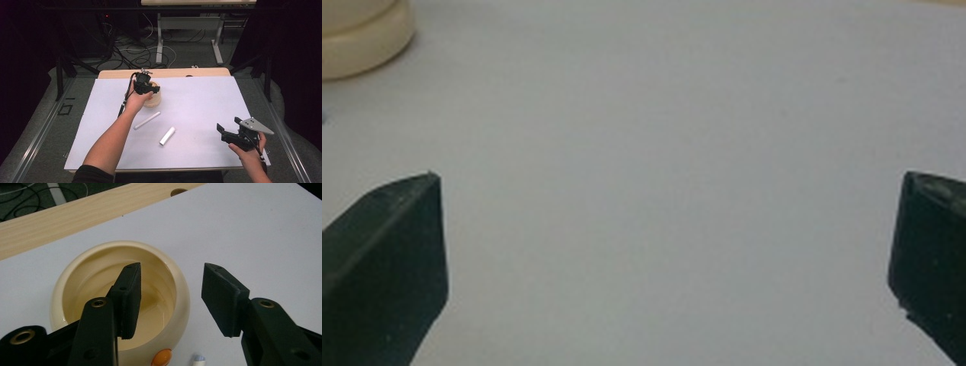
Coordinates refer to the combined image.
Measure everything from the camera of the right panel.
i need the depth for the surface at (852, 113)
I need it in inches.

Its depth is about 12.5 in.

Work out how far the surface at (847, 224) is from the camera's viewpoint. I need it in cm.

Its depth is about 25.8 cm.

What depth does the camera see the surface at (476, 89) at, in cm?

Roughly 34.9 cm from the viewpoint.

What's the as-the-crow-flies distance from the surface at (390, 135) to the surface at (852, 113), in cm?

Somewhere around 26.3 cm.

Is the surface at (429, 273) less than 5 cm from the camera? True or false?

False.

